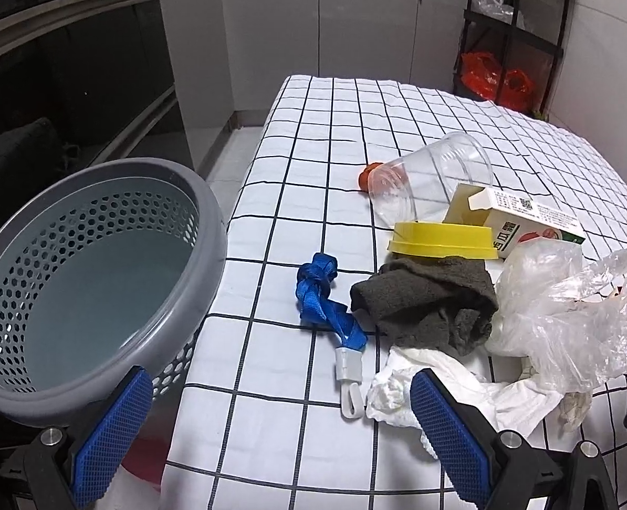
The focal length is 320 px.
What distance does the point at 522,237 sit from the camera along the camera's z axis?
0.218 m

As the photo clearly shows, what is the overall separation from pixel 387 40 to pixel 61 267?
1.216 metres

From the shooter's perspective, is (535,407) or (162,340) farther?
(162,340)

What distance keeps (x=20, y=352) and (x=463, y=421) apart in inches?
14.54

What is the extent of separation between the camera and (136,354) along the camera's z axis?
0.494ft

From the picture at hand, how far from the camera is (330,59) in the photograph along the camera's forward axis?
3.504ft

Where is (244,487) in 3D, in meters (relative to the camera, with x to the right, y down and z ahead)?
(-0.031, 0.114, 0.126)

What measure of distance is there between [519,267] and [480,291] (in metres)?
0.031

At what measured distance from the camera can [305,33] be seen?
0.996 m

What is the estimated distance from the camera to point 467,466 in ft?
0.209

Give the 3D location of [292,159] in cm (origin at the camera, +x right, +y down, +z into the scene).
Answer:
(-2.1, -9.9, 32.2)

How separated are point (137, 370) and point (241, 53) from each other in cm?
128.4

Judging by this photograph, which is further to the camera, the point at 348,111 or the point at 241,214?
the point at 348,111

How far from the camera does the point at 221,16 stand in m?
0.908

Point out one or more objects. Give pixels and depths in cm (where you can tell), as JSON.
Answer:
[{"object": "checked tablecloth", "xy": [313, 479], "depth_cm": 13.2}, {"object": "blue strap", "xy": [324, 301], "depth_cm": 19.0}, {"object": "grey perforated basket", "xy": [198, 264], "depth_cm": 19.5}, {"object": "clear plastic cup", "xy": [434, 174]}]

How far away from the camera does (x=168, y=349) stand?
6.52 inches

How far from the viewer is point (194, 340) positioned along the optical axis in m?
0.185

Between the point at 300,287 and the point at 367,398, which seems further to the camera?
the point at 300,287
